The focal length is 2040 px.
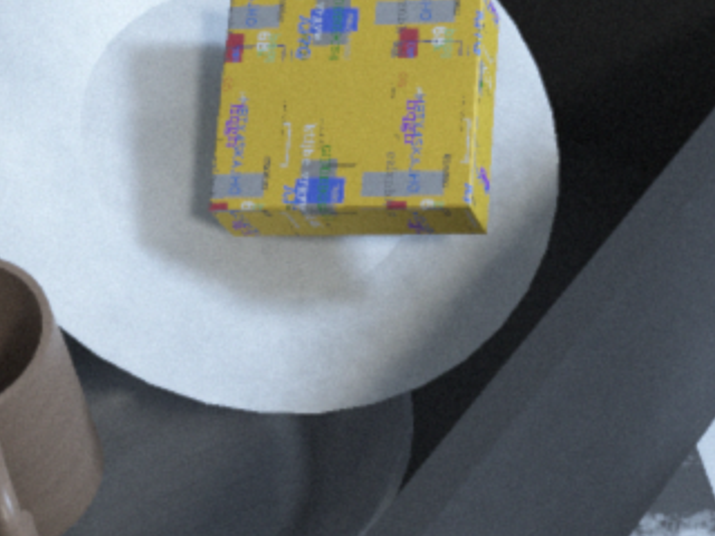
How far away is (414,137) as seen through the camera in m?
0.666

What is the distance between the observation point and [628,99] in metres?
0.831

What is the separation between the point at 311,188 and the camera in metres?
0.670

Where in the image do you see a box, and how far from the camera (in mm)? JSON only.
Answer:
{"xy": [356, 112], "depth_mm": 674}

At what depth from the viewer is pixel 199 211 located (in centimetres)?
70.3

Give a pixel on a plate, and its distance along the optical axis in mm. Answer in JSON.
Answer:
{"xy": [135, 139], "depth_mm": 708}
